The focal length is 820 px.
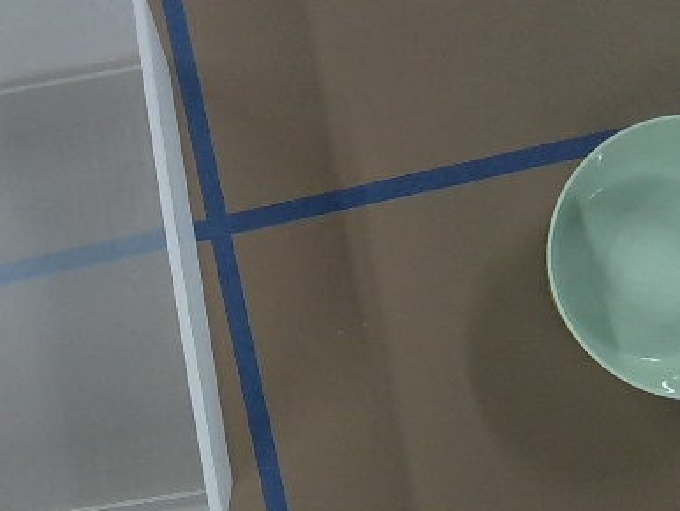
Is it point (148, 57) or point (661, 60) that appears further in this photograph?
point (661, 60)

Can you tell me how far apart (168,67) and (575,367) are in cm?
23.9

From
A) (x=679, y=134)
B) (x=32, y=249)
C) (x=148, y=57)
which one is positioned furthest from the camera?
(x=32, y=249)

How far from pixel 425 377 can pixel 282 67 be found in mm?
163

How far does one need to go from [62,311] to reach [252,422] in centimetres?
10.5

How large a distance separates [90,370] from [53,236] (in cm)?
6.7

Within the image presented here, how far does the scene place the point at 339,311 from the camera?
15.20 inches

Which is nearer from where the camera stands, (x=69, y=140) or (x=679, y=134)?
(x=679, y=134)

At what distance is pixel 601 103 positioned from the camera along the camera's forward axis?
0.398 m

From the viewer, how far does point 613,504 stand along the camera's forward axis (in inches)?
14.95

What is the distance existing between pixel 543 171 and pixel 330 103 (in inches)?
4.15

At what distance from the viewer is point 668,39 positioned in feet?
1.318

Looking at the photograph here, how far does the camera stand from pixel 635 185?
39.2cm

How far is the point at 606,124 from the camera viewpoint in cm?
39.7

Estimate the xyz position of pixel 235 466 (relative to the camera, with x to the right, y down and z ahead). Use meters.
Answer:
(-0.049, 0.099, 0.378)

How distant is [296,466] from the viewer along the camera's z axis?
0.379 m

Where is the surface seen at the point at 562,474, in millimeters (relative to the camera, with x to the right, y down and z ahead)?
(102, 101, 381)

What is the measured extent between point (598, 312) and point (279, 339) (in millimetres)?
148

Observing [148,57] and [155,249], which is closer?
[148,57]

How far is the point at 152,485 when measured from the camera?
0.375m

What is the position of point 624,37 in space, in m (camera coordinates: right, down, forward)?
(0.134, -0.102, 0.401)

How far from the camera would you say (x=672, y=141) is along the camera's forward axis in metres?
0.368

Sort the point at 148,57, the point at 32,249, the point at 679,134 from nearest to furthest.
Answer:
1. the point at 148,57
2. the point at 679,134
3. the point at 32,249
